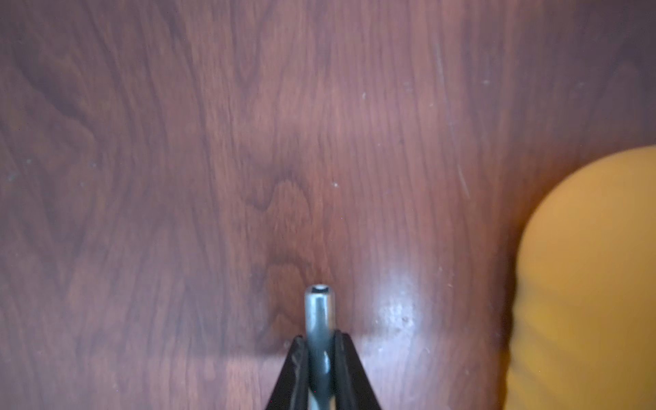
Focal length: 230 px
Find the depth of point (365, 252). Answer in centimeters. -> About 9.8 centimeters.
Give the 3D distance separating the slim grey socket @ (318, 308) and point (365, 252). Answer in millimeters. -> About 29 millimeters.
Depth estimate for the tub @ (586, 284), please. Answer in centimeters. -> About 6.7 centimeters.
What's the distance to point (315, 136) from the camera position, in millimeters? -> About 92 millimeters.
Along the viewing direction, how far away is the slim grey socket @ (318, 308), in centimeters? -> About 8.4 centimeters.
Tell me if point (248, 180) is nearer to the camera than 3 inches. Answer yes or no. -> No.
